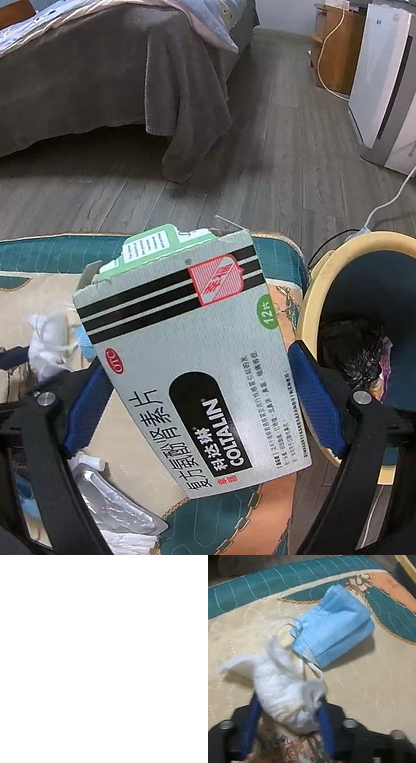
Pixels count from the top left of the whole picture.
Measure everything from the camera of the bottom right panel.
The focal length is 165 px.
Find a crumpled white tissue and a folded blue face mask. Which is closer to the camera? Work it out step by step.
Crumpled white tissue: at (281, 689), depth ≈ 10.5 cm
Folded blue face mask: at (334, 628), depth ≈ 13.4 cm
Comparison: 10.5 < 13.4
Closer: crumpled white tissue
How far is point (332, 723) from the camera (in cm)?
8.2
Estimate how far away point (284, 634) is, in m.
0.152
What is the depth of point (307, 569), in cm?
18.3
